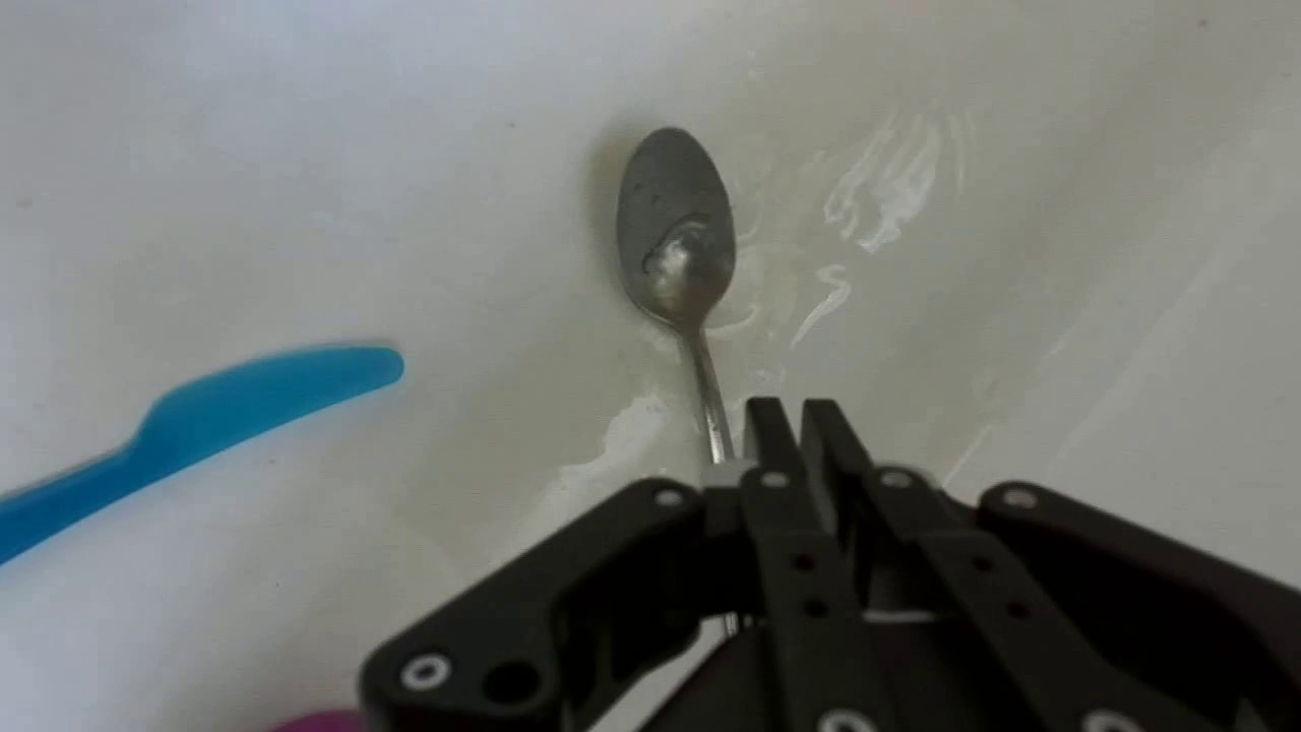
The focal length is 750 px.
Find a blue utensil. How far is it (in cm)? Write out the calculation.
Position in the image: (205, 441)
Edge pixels: (169, 392), (201, 460)
Span in pixels = √((201 − 169)² + (460 − 392)²) = 75 px
Real span ≈ 2.3 cm
Depth = focal length × real span ÷ span in pixels = 750 × 2.3 ÷ 75 = 23.0 cm
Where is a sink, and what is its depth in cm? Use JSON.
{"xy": [246, 156], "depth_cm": 22.1}
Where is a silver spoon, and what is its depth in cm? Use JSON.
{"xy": [676, 237], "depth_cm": 24.8}
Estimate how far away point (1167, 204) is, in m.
0.29
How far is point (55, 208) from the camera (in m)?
0.21
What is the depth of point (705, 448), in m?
0.27
